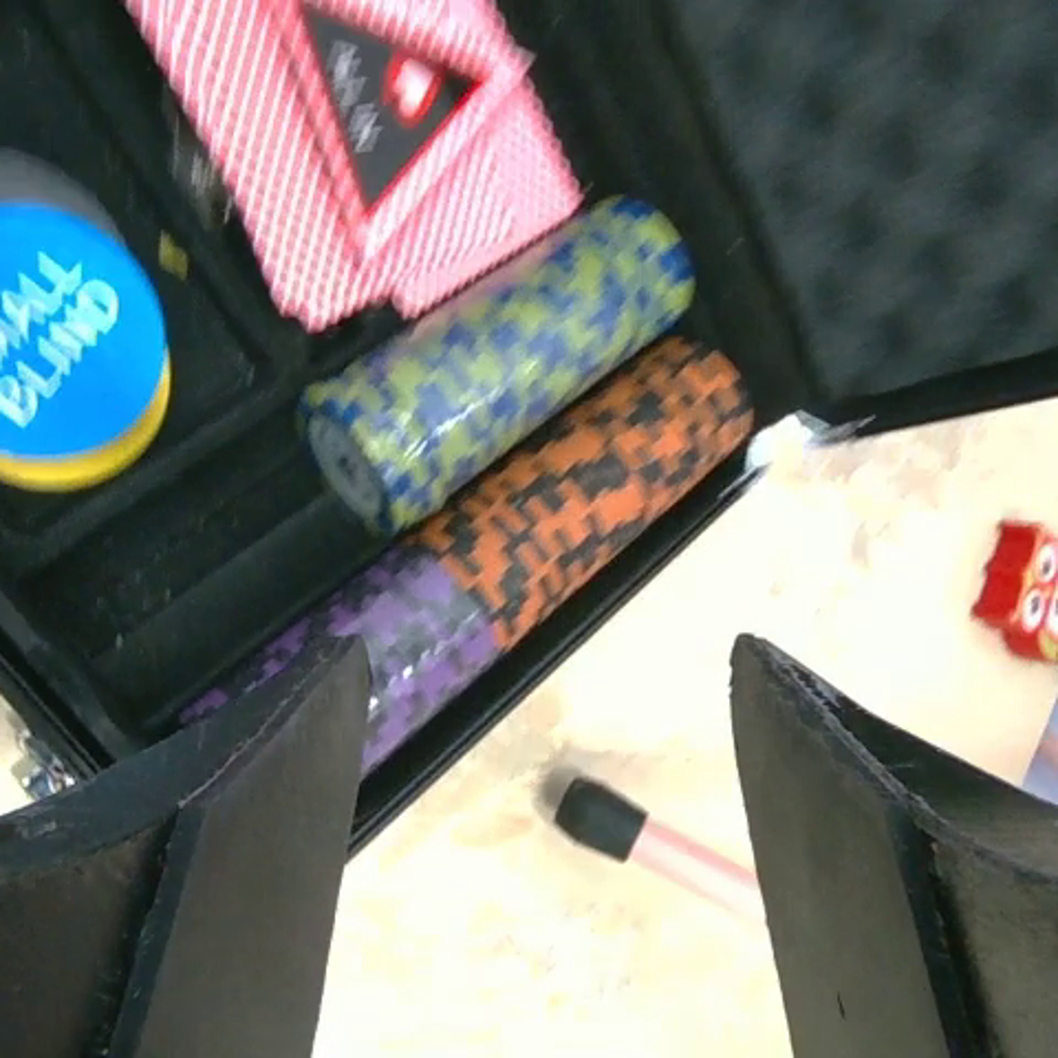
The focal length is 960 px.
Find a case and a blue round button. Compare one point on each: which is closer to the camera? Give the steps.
Case: at (1015, 199), depth ≈ 24.7 cm
Blue round button: at (27, 329), depth ≈ 19.2 cm
Depths: 19.2 < 24.7
Closer to the camera: blue round button
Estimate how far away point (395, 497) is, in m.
0.22
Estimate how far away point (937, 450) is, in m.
0.41
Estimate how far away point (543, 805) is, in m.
0.31
